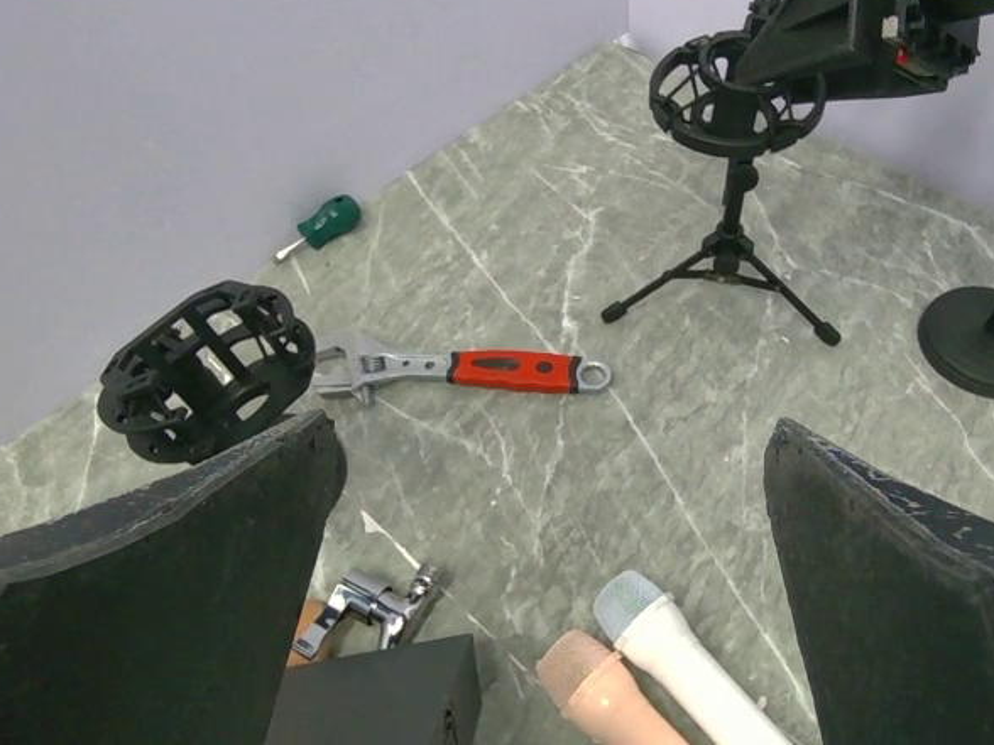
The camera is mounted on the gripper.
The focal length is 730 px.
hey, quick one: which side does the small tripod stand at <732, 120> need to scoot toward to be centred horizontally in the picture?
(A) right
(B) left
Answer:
(B) left
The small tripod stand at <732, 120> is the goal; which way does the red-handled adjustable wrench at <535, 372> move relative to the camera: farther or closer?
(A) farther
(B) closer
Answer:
(B) closer
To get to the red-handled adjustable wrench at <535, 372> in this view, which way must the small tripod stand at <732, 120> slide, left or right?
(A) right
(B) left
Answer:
(B) left
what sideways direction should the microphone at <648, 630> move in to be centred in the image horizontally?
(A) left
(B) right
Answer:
(A) left
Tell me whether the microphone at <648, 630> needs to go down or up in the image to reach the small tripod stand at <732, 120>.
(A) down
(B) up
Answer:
(B) up
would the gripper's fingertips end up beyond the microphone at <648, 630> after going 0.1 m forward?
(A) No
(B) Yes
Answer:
(B) Yes
